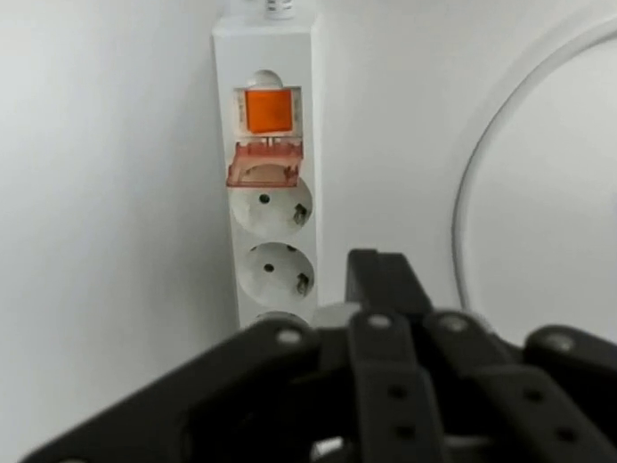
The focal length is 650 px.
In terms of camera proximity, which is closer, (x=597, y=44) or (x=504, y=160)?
(x=597, y=44)

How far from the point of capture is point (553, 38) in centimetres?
31.2

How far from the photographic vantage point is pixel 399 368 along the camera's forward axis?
0.106 m

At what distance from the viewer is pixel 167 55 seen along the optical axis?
330mm

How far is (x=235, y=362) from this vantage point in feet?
0.364

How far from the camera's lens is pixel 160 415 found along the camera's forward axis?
0.096 meters

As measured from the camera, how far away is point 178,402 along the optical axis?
0.099 metres

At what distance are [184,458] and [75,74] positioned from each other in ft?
0.954

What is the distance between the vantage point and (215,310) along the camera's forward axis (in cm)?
40.0

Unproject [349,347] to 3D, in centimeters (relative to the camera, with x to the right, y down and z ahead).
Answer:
(0.7, 2.1, 12.1)

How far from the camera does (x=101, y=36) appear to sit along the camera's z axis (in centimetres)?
32.7

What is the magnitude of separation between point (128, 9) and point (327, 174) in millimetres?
133

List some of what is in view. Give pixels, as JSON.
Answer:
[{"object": "clear red cover", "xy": [267, 166]}]

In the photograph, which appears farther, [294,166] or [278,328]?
[294,166]

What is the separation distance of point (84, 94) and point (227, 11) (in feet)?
0.301

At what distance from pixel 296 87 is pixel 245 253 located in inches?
3.72

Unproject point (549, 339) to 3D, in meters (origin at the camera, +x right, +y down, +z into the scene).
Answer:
(0.044, 0.020, 0.124)

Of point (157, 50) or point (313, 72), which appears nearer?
point (313, 72)
